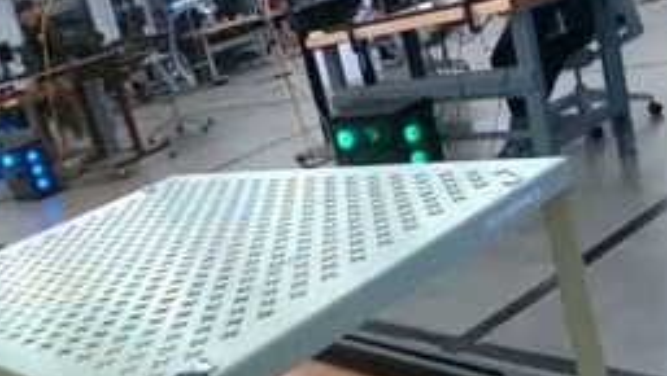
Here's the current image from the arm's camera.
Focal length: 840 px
How far is the spot at pixel 94,3 from where the picture was taken? Answer in a sentence.
Along the camera's viewing axis, the spot at pixel 94,3 is 4.75 m out.
How much distance separates the camera from the spot at pixel 255,22? Answer in a sentence.
The depth of the spot at pixel 255,22 is 4.96 m.
quick q: the spot at pixel 131,175 farther from cam than the spot at pixel 590,81? Yes or no?
yes
Between the spot at pixel 647,120 and the spot at pixel 377,213, what's closest to the camera? Answer in a sentence.
Of the spot at pixel 647,120 and the spot at pixel 377,213, the lower depth value goes to the spot at pixel 377,213.
